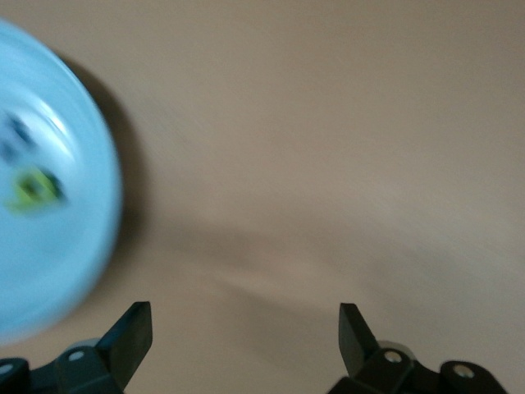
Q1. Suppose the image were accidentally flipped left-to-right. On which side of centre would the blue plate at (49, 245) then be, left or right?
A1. right

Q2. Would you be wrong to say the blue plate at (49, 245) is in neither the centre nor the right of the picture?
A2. no

